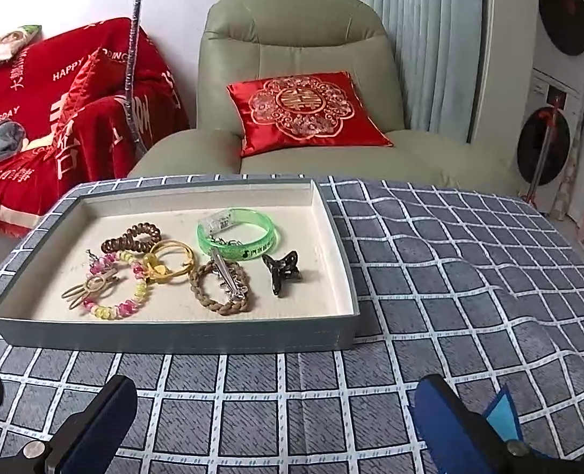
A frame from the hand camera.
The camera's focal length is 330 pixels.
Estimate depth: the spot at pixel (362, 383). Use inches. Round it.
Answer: roughly 8 in
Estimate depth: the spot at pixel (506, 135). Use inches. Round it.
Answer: roughly 43 in
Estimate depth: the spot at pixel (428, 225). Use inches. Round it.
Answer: roughly 14 in
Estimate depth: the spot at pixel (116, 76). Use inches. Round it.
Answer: roughly 38 in
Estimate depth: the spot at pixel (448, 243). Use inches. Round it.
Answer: roughly 13 in
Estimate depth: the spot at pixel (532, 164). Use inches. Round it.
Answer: roughly 54 in
